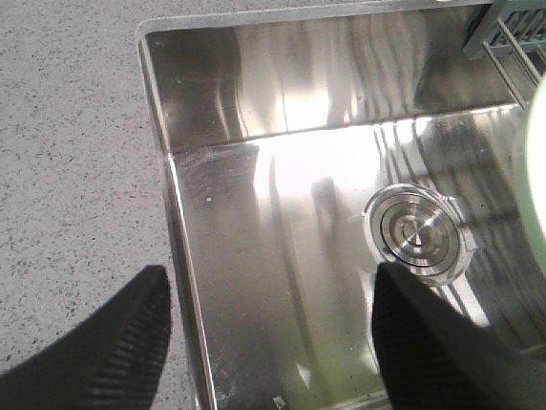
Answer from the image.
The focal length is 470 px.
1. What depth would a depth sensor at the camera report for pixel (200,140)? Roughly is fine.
23 inches
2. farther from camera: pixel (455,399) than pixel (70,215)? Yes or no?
No
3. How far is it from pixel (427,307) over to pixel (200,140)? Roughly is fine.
20 inches
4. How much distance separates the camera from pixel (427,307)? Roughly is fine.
4 inches
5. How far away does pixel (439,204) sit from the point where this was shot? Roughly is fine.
24 inches
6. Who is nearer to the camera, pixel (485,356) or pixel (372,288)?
Pixel (485,356)
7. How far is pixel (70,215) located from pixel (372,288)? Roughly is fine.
14 inches
